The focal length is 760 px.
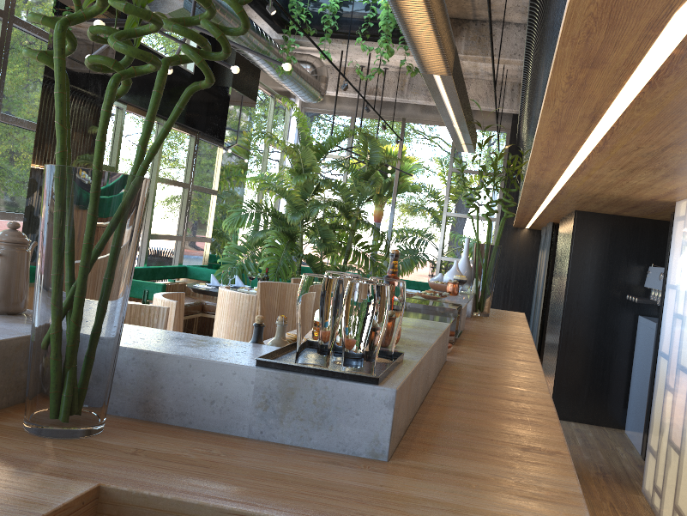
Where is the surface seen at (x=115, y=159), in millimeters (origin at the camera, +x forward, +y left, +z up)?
(8355, 2452, 1068)

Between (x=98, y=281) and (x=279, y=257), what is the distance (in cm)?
835

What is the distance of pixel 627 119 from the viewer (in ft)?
8.43

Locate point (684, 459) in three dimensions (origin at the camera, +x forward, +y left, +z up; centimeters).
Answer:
(421, -192, -113)

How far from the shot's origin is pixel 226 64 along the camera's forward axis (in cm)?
575

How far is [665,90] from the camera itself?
6.85ft

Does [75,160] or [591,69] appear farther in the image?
[75,160]

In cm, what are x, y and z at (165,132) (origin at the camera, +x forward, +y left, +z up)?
(154, 36, 25)

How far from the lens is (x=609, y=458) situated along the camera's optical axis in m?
6.05

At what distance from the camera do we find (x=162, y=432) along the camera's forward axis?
1.64 m

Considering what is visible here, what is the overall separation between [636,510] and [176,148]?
7107 mm

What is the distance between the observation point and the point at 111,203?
4.87 ft

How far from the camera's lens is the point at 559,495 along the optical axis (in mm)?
1495

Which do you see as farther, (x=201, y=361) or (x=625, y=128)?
(x=625, y=128)

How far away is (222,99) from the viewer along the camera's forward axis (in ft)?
33.5

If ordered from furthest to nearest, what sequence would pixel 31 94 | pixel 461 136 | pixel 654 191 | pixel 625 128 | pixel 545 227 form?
pixel 545 227, pixel 31 94, pixel 461 136, pixel 654 191, pixel 625 128

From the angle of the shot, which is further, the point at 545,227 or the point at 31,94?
the point at 545,227

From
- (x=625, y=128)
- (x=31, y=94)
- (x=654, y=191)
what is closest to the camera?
(x=625, y=128)

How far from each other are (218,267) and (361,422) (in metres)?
9.19

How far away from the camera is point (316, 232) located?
416 inches

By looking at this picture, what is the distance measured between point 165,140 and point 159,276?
5.53 feet

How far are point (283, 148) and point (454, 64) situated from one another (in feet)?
22.8

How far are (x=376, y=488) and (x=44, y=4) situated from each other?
6.03 m
